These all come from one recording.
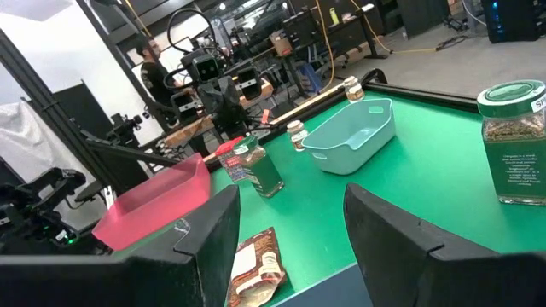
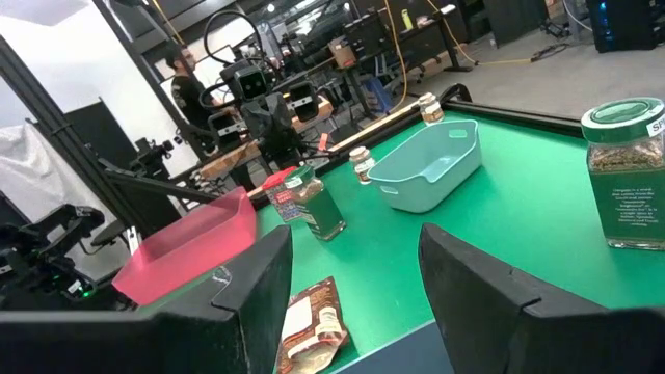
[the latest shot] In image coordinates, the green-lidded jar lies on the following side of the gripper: right.
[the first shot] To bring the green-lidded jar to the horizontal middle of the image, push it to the left.
